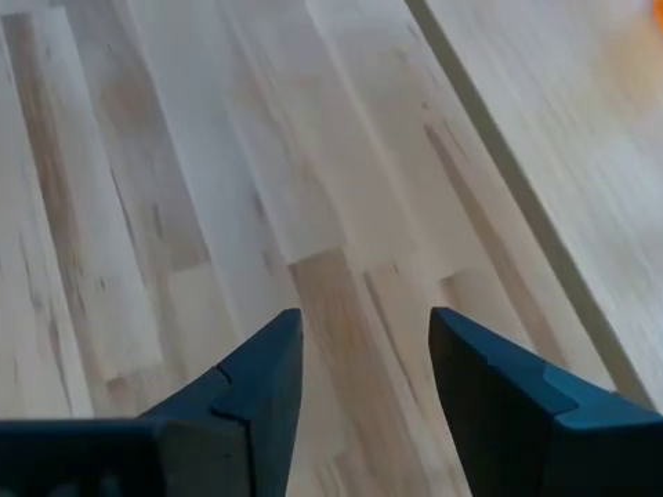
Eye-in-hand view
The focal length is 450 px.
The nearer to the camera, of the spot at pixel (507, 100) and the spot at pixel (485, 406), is the spot at pixel (485, 406).
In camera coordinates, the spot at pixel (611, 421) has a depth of 5.7 centimetres.
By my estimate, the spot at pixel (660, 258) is 16.0 centimetres from the camera.
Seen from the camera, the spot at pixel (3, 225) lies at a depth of 27.6 centimetres.
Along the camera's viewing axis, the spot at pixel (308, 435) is 25.9 centimetres out.
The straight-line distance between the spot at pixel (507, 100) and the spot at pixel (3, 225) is 29.3 centimetres.
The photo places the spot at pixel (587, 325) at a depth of 15.5 centimetres.
